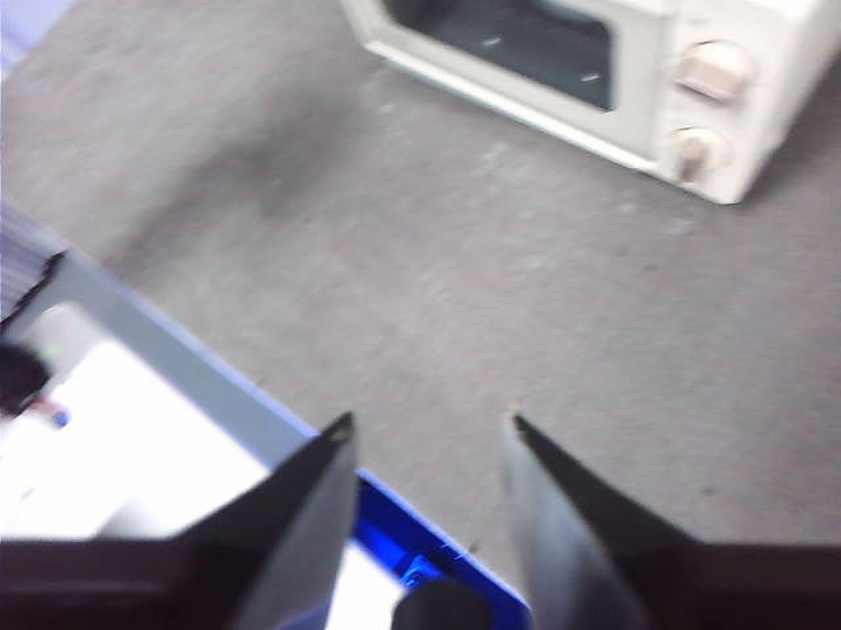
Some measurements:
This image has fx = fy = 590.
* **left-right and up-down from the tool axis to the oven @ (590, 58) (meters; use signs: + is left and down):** (-0.107, -0.087)
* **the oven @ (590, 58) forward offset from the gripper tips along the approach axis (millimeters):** 317
